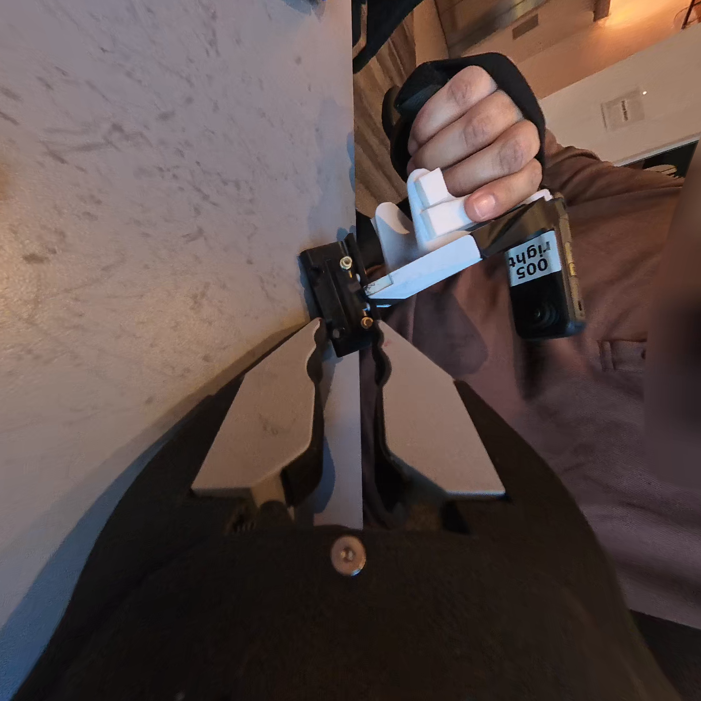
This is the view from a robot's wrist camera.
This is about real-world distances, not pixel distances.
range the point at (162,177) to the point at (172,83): 3.9 cm
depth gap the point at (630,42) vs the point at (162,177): 406.6 cm
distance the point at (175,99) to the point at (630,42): 713.4 cm
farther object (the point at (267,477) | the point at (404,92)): The point at (404,92)
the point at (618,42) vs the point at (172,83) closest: The point at (172,83)
